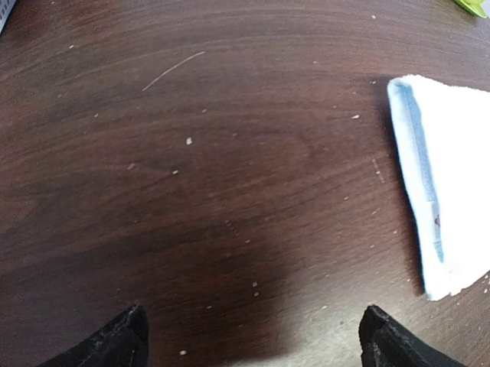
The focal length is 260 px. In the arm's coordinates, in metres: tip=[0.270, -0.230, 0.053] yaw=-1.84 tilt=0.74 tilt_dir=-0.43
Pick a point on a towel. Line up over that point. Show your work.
Towel: at (452, 248)
Going straight down, the gripper lands at: (242, 308)
Offset right in the image ≈ 0.153 m
Offset up in the image ≈ 0.028 m
Image right, in the arm's axes = (cos(yaw), sin(yaw)) = (cos(-1.84), sin(-1.84)) = (-0.266, -0.964)
Image up, in the arm's axes = (-sin(yaw), cos(yaw)) = (0.964, -0.266)
Move = offset right × image right + offset up × image up = 0.153 × (-0.266, -0.964) + 0.028 × (0.964, -0.266) = (-0.014, -0.155) m
Goal = tip + move = (0.270, -0.230) + (-0.014, -0.155) = (0.256, -0.385) m
Length of the move = √((-0.014)² + (-0.155)²) = 0.156 m
Lined up already (within 0.02 m)? 0.156 ≥ 0.02, so no
